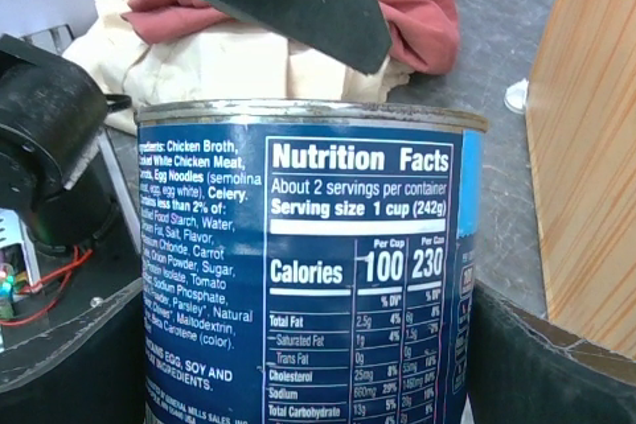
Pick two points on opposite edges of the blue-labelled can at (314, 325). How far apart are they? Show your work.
Real size: about 6.9 cm
Edge pixels: (146, 325), (467, 325)
Size in pixels = 467 - 146 = 321 px
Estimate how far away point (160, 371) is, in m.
0.107
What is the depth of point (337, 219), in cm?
9.0
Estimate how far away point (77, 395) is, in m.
0.093
